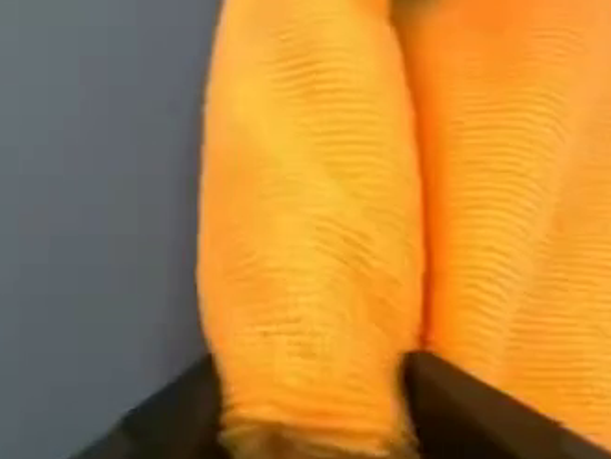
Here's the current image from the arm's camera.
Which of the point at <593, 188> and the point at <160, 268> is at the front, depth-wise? point at <160, 268>
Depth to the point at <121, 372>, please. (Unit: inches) 4.4
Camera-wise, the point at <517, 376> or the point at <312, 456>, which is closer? point at <312, 456>
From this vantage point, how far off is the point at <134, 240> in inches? 5.1
